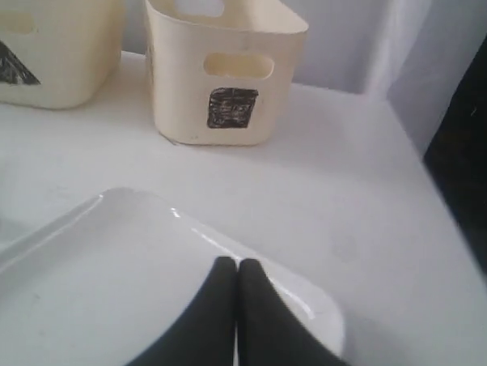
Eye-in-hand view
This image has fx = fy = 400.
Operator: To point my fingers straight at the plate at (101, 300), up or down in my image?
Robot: Down, in the image.
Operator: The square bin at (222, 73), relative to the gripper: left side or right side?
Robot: I'm going with left.
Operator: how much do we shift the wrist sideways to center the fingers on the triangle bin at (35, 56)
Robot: Should be 227 millimetres to the left.
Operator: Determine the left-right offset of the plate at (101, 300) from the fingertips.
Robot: 103 millimetres to the left, more or less.
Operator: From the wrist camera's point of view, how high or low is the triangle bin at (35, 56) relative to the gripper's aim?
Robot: Looks like 44 millimetres up.
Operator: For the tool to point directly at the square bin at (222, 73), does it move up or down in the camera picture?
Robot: Up from the camera's view.
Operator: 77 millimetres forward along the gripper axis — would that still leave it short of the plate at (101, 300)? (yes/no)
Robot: yes
